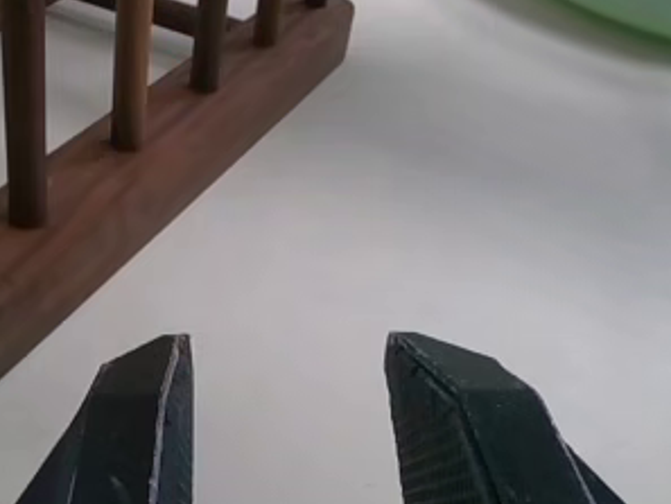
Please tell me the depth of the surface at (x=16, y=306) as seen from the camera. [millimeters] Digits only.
162
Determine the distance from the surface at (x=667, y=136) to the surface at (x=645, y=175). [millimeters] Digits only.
32
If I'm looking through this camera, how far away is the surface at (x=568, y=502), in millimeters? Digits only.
69
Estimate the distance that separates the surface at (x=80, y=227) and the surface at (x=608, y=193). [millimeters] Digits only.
154
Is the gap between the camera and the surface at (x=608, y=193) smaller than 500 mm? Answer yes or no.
yes
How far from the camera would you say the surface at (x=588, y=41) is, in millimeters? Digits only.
358
